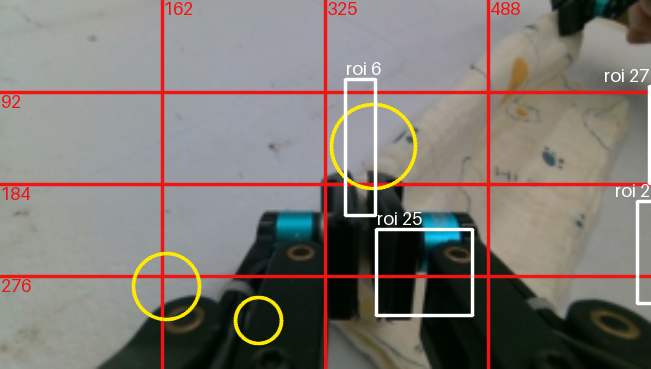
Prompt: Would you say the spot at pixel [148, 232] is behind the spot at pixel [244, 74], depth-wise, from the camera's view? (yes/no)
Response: No.

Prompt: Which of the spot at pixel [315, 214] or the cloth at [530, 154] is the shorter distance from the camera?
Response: spot at pixel [315, 214]

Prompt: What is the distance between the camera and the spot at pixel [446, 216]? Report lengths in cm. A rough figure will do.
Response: 8

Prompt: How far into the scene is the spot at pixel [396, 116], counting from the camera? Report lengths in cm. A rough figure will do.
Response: 23

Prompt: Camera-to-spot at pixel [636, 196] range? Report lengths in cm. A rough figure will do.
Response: 22

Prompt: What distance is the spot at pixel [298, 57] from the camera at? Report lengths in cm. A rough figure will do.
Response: 26

